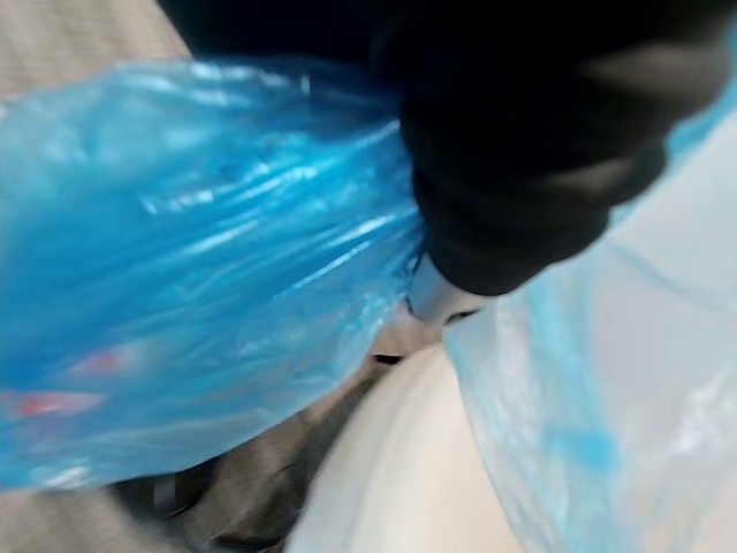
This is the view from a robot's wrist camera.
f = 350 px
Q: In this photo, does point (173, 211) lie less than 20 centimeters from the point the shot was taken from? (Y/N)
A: Y
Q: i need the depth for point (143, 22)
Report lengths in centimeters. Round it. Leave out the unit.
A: 71
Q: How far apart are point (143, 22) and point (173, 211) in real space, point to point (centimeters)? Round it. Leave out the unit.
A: 92
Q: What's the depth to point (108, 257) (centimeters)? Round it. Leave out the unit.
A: 9
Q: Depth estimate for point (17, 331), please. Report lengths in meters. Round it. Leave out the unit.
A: 0.09
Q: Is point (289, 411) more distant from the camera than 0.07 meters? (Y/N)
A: Y
